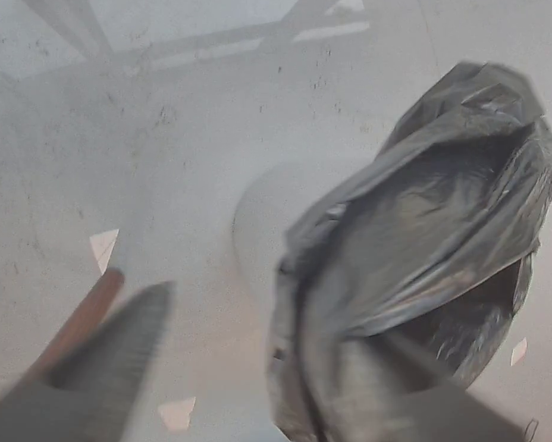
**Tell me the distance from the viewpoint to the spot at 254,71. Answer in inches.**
Roughly 13.0 inches.

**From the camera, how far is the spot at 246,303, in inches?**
Roughly 16.4 inches.

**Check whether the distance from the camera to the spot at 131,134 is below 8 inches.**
No.

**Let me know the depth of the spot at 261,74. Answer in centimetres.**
Roughly 33.3 centimetres.

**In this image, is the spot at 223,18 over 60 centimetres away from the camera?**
No.

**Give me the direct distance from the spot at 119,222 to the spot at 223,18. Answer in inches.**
Roughly 10.7 inches.

